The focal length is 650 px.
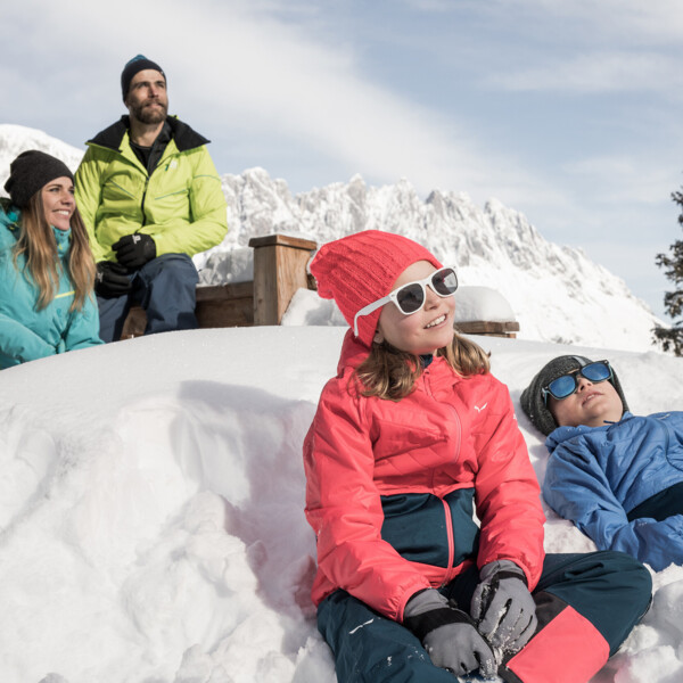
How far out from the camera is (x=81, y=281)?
3.38m

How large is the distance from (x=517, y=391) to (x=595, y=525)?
37.1 inches

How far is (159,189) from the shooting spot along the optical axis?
4.05 m

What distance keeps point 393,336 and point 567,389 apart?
1.11 meters

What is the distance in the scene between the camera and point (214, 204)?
166 inches

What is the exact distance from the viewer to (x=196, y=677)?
149 centimetres

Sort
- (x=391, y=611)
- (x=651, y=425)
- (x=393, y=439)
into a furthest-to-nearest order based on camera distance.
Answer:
(x=651, y=425)
(x=393, y=439)
(x=391, y=611)

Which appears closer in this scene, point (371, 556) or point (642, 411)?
point (371, 556)

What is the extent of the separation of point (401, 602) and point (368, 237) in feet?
3.37

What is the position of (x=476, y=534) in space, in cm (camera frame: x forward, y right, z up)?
(176, 37, -52)

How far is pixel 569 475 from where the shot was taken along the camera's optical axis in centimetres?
227

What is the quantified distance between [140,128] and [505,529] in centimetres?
349

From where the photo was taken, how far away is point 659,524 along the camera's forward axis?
1980 millimetres

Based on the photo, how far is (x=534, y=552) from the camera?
1.65 meters

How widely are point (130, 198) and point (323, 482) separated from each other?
117 inches

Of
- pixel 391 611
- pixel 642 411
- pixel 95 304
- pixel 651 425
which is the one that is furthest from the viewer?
pixel 95 304

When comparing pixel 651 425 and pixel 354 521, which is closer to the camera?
pixel 354 521

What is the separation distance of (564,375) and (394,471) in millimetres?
1188

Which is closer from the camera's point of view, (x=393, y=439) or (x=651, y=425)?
(x=393, y=439)

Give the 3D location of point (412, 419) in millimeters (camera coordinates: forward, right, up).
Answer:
(1738, 190, -208)

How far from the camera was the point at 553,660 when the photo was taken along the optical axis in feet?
4.60

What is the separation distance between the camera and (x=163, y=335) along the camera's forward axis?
3191mm

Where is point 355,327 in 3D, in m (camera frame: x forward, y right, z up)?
(1.88, 0.04, 0.04)
